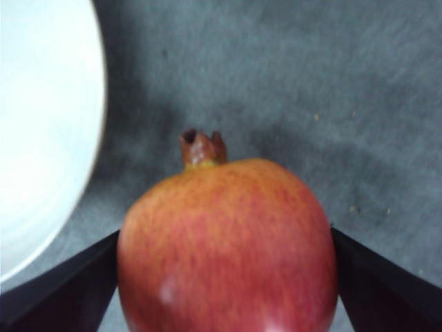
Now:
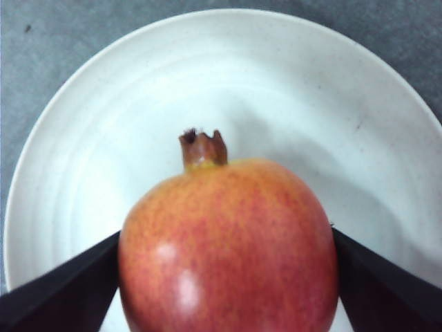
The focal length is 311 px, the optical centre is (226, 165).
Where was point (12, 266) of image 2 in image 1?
out of view
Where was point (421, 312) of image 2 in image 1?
on the gripper
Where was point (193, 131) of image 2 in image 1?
moved
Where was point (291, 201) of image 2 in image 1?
moved
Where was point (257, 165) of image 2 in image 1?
moved
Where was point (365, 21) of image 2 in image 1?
out of view
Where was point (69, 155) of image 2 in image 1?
out of view
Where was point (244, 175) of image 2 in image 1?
moved
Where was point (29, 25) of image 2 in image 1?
out of view
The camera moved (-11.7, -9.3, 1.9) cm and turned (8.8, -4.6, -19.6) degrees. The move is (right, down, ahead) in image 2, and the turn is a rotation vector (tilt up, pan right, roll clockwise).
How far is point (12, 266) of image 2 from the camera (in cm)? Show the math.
Same point in image 1: out of view, so can't triangulate
Depth by eye ≈ 14.2 cm
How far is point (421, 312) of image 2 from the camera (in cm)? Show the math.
Same point in image 1: it moves with the camera, so can't triangulate
Depth by eye ≈ 7.2 cm
